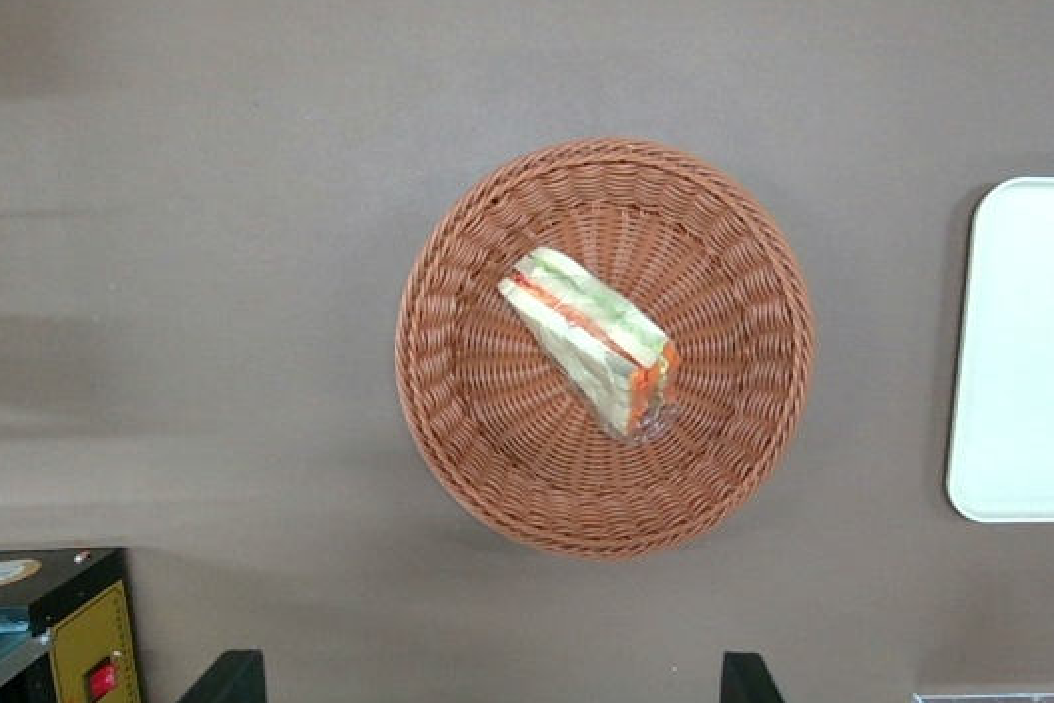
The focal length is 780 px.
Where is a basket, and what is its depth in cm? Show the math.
Location: (469, 453)
Edges: (488, 522), (720, 174)
Apparent span = sqrt((720 - 488)^2 + (522 - 174)^2) = 418 px
Physical span: about 29.0 cm
Distance = focal length * physical span / apparent span = 780 * 29.0 / 418 = 54.1 cm
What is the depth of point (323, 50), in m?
0.552
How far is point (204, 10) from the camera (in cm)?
54.7
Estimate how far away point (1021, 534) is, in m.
0.623
